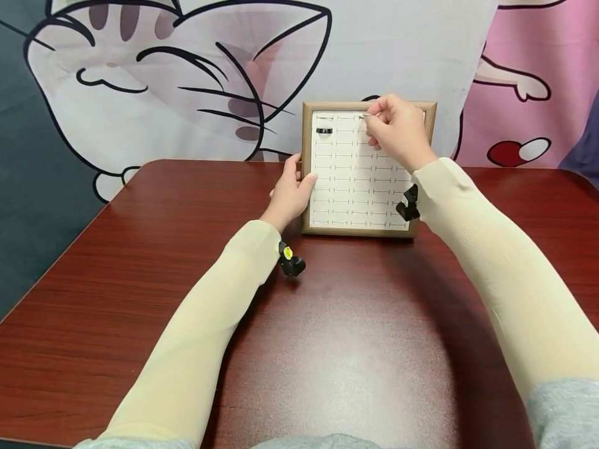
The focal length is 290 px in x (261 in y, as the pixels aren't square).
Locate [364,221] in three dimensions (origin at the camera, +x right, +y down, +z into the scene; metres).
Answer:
(0.110, -0.007, 0.489)

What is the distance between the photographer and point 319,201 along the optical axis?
0.49 meters

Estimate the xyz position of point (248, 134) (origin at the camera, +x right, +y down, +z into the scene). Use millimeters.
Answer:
(-112, -221, 647)

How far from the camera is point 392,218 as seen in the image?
0.48 m

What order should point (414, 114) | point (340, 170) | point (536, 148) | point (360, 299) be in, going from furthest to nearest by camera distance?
point (536, 148)
point (340, 170)
point (360, 299)
point (414, 114)

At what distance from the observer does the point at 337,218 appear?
49.4 cm

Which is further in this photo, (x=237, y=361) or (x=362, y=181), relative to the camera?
(x=362, y=181)

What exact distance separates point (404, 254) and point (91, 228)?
1.910ft

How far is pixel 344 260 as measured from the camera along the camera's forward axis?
0.48 metres

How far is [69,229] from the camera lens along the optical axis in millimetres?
549

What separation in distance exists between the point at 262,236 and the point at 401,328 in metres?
0.23

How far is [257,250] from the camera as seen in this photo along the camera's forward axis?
37.5 cm

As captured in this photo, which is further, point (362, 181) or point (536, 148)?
point (536, 148)

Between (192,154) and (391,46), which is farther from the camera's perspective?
(192,154)

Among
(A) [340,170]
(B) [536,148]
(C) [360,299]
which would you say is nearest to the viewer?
(C) [360,299]

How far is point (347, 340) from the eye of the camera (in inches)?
15.08

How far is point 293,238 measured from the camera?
52.8 centimetres

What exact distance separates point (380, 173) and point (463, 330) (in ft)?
0.91

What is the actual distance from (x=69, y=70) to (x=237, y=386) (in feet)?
2.15

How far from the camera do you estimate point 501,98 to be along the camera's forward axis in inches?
21.19

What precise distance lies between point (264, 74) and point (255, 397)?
575 mm

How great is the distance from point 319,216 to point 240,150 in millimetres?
310

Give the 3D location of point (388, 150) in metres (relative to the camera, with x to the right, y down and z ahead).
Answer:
(0.116, -0.107, 0.379)
